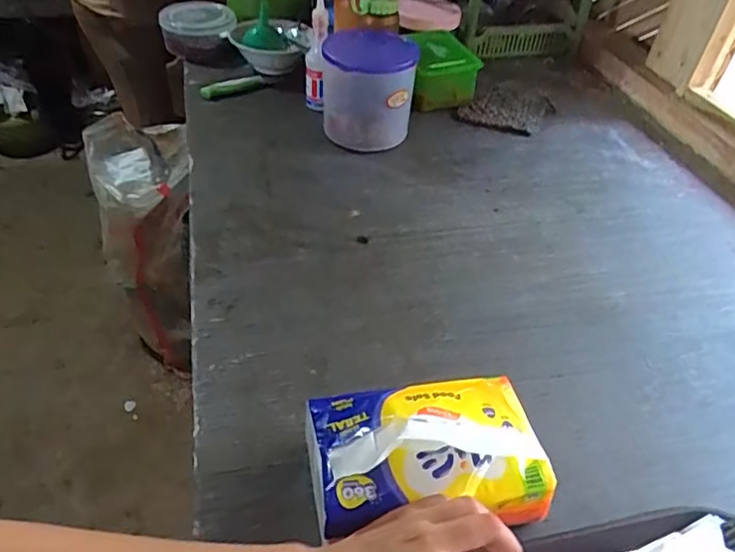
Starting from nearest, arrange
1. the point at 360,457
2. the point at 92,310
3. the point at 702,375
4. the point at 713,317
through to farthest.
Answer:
1. the point at 360,457
2. the point at 702,375
3. the point at 713,317
4. the point at 92,310

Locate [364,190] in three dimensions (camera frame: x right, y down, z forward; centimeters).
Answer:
(-0.5, -11.8, 80.4)

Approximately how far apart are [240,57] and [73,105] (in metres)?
1.180

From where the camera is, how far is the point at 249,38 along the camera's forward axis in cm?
97.7

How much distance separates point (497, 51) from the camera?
3.508 ft

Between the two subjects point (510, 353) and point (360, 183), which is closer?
point (510, 353)

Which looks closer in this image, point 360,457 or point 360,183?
point 360,457

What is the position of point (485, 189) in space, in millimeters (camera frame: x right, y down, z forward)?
(164, -120, 804)

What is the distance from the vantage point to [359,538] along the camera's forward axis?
0.382 metres

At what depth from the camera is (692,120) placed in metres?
0.896

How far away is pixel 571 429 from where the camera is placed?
0.540 m

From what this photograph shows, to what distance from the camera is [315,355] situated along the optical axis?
0.591m

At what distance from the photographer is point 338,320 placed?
62.7 cm

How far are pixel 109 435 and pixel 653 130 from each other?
1.464 m

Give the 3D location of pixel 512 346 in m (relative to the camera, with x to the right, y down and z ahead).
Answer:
(0.154, 0.075, 0.615)

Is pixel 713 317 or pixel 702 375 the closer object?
pixel 702 375

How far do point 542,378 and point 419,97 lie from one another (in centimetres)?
52.6

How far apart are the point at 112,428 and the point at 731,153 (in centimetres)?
152.2

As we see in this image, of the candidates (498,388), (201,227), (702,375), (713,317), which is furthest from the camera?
(201,227)

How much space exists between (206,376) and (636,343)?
17.61 inches

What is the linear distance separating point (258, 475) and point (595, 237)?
510 mm

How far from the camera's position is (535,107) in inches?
37.70

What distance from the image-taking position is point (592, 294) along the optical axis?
66.9 centimetres
